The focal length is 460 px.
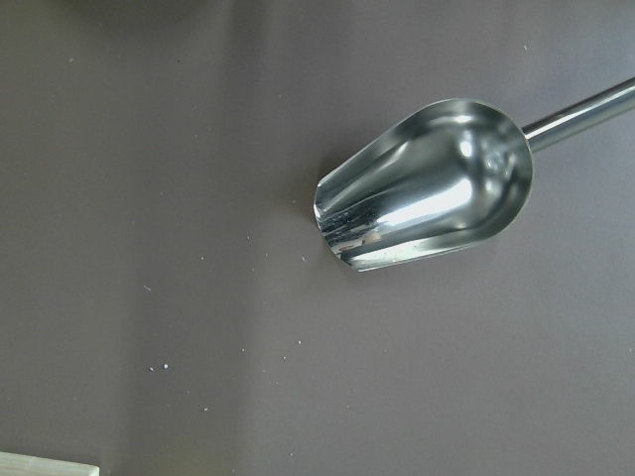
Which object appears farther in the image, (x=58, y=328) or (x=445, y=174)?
(x=58, y=328)

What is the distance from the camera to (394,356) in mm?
346

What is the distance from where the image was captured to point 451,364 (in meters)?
0.346

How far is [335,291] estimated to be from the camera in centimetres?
34.3

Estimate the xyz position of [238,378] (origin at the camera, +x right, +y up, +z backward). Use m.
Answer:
(-0.060, -0.107, -0.346)

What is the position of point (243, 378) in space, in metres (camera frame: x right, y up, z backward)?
(-0.057, -0.107, -0.346)

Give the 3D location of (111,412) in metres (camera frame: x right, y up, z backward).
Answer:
(-0.157, -0.133, -0.346)

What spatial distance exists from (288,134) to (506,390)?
253 mm

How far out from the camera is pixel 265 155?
0.338 metres

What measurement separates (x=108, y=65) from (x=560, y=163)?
33.9 cm

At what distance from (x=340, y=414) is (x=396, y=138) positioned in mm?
207

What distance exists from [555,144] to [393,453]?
0.262m

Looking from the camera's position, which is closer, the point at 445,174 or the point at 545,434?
the point at 445,174

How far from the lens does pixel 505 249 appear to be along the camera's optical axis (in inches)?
13.48

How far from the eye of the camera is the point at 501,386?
1.140 ft

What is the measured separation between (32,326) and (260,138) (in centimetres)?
22.2

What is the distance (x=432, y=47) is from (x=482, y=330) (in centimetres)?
21.4

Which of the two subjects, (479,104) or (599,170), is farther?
(599,170)

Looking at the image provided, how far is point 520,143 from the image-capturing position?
29.7 centimetres

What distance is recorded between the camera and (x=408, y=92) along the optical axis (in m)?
0.337

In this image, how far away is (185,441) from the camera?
13.69 inches
